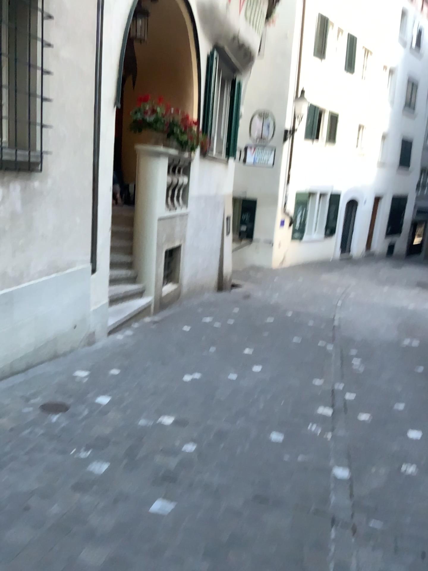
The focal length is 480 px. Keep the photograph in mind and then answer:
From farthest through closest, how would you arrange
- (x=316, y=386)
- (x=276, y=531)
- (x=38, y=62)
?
(x=316, y=386)
(x=38, y=62)
(x=276, y=531)

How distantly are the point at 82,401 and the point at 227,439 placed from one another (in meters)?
1.02

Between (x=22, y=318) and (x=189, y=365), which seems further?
(x=189, y=365)

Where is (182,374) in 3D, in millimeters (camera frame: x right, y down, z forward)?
(-261, 821, 4098)

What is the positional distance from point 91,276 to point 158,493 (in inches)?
108

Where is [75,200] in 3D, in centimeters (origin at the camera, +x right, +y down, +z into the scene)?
(-120, -69, 417)

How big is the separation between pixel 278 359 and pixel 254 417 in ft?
5.38

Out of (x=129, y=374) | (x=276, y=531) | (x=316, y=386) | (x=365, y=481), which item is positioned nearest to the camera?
(x=276, y=531)

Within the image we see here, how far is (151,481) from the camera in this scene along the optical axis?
7.70 ft

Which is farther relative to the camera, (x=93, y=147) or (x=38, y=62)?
(x=93, y=147)

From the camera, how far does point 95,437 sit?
107 inches

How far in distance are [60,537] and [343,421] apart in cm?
225

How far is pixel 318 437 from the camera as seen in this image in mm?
3174

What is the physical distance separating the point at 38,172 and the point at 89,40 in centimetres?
130

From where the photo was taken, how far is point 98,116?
4.37 metres

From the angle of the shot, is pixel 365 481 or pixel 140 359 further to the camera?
pixel 140 359

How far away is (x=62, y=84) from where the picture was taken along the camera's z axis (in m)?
3.76

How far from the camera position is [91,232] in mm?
4516

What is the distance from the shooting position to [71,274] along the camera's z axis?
13.9 ft

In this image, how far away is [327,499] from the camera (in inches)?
94.6

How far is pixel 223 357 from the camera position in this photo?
482 cm

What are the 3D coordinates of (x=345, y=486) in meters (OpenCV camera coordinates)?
(0.71, 1.11, 2.56)

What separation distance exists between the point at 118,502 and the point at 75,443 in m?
0.59
